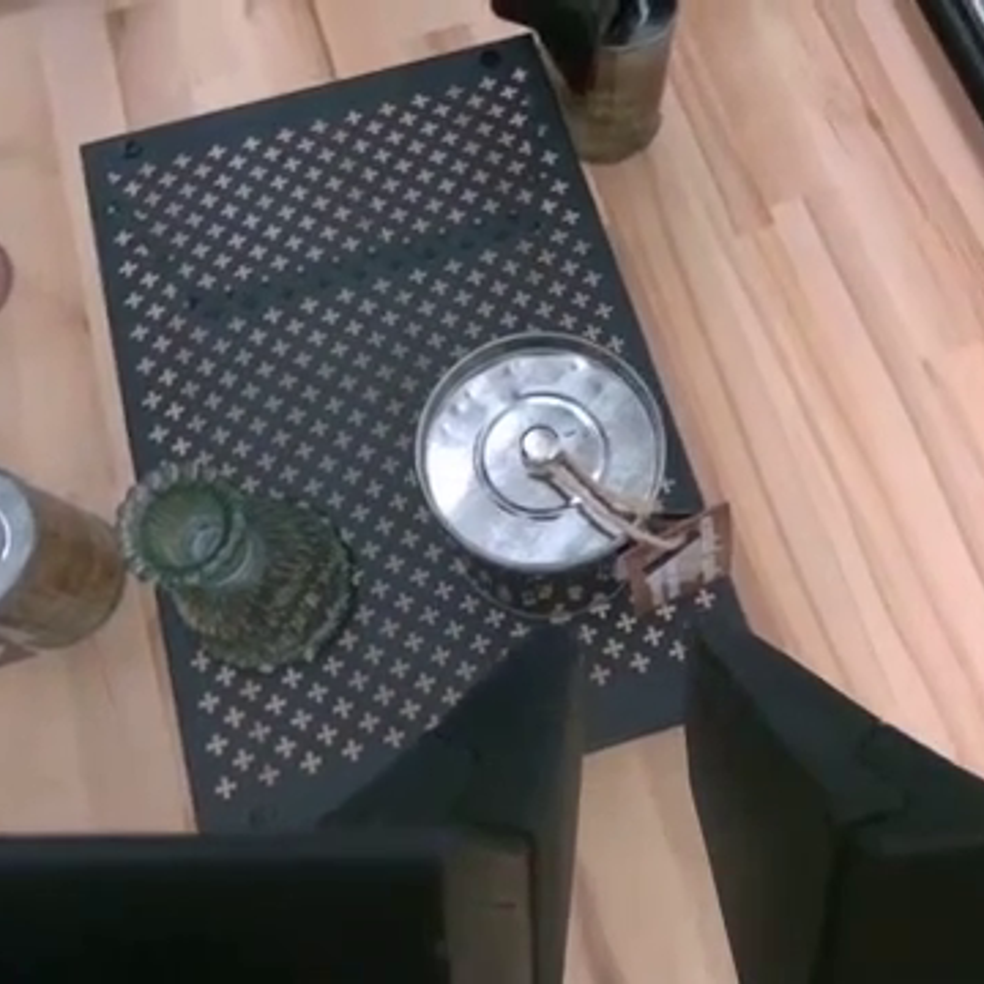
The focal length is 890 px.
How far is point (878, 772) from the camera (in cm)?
6.6
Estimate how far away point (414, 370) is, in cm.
37.1
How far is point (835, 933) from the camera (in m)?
0.065
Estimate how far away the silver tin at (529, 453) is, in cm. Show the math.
Actual span ≈ 7.4 cm
Edge pixels: (419, 453), (662, 453)
Span in pixels = 662 − 419 = 243 px
Depth = focal length × actual span / span in pixels = 890 × 7.4 / 243 = 27.1 cm
